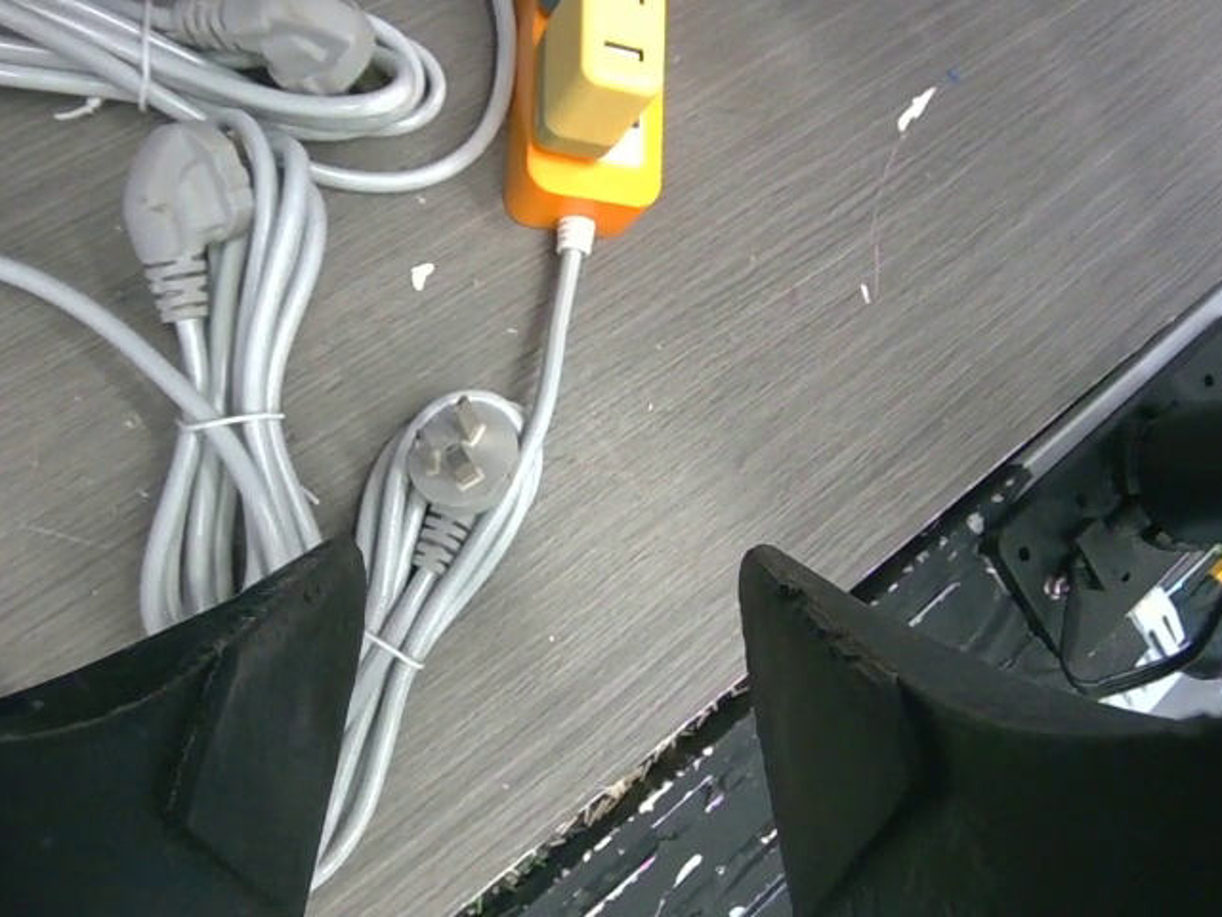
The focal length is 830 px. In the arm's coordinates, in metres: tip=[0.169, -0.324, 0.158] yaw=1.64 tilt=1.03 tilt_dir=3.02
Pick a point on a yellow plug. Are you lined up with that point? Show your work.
Yellow plug: pixel (600, 58)
Going straight down, the gripper lands at: (439, 567)
Gap right in the image ~ 0.031 m
Gap up in the image ~ 0.141 m
Image right, in the arm's axes = (cos(yaw), sin(yaw)) = (cos(1.64), sin(1.64)) = (-0.069, 0.998)
Image up, in the arm's axes = (-sin(yaw), cos(yaw)) = (-0.998, -0.069)
Move = gap right * image right + gap up * image up = 0.031 * (-0.069, 0.998) + 0.141 * (-0.998, -0.069) = (-0.143, 0.021) m
Goal = tip + move = (0.169, -0.324) + (-0.143, 0.021) = (0.026, -0.303) m
Distance to move = sqrt((-0.143)**2 + 0.021**2) = 0.145 m
Lined up (within 0.02 m)? 0.145 >= 0.02, so no
